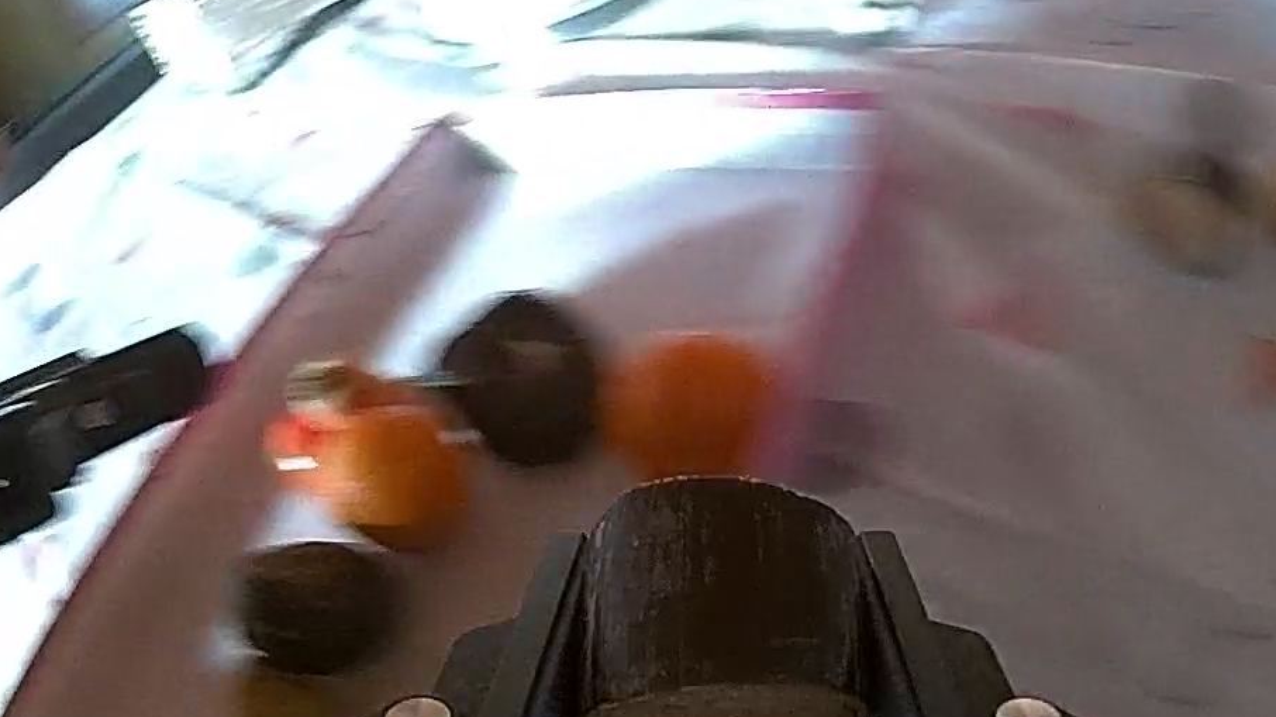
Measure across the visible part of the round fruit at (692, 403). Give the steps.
True span: about 4.0 cm
Edges: (604, 409), (772, 399)
Span in the image = sqrt((772 - 604)^2 + (409 - 399)^2) = 168 px
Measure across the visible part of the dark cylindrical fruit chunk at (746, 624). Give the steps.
True span: about 3.2 cm
Edges: (586, 620), (862, 628)
Span in the image = sqrt((862 - 586)^2 + (628 - 620)^2) = 276 px
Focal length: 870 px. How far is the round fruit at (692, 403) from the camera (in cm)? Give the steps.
Depth = focal length * true span / span in the image = 870 * 4.0 / 168 = 20.7 cm
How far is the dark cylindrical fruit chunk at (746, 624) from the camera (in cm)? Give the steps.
Depth = focal length * true span / span in the image = 870 * 3.2 / 276 = 10.1 cm
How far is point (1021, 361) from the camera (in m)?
0.222
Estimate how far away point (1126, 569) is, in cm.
17.5
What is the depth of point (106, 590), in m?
0.205
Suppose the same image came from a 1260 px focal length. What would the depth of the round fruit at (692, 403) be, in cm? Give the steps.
Depth = focal length * true span / span in the image = 1260 * 4.0 / 168 = 30.0 cm
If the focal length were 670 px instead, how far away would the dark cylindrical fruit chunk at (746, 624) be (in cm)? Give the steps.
Depth = focal length * true span / span in the image = 670 * 3.2 / 276 = 7.8 cm
